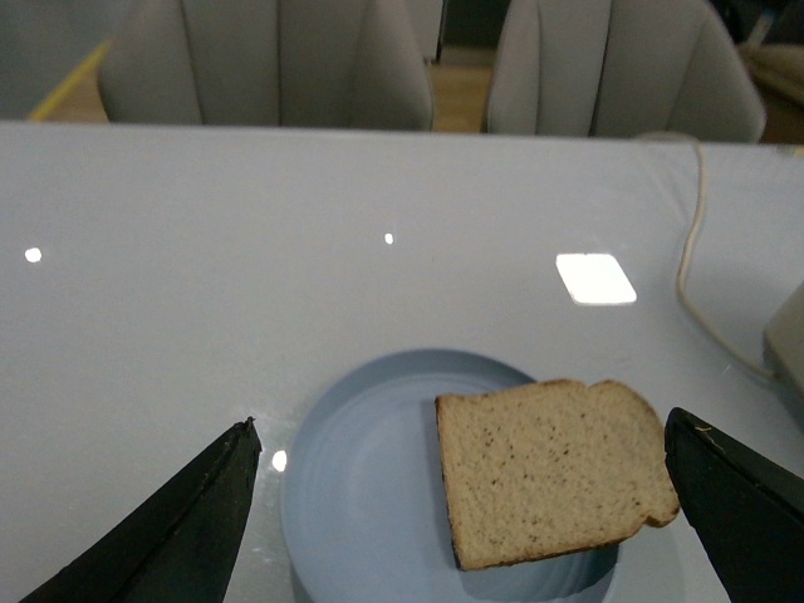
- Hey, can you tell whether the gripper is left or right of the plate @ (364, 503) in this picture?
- right
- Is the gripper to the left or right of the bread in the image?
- left
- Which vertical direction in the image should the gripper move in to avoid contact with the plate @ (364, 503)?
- up
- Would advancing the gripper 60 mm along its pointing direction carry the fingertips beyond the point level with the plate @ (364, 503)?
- no
